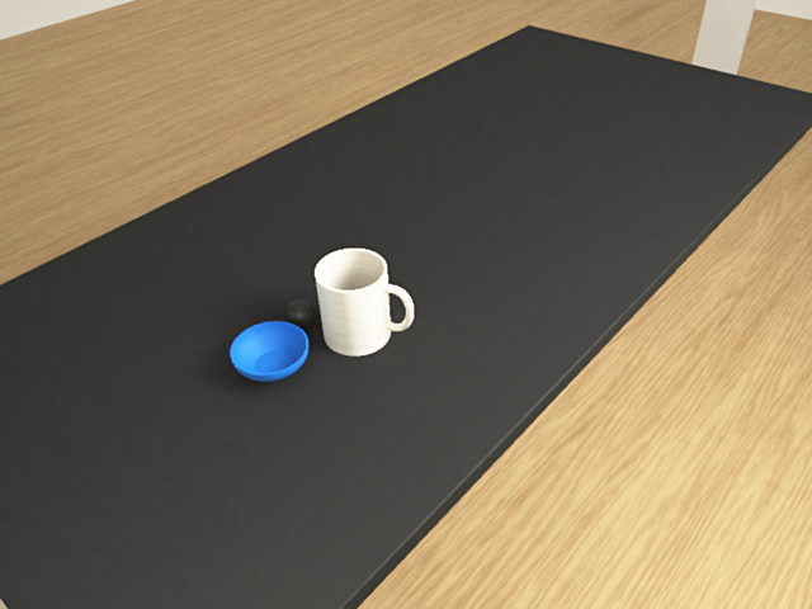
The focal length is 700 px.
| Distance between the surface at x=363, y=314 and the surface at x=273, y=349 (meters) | 0.138 |
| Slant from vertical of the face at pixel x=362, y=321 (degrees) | 0 |
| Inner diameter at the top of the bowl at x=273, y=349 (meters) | 0.093 |
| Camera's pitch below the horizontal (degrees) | 40 |
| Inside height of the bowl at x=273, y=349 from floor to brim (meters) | 0.030 |
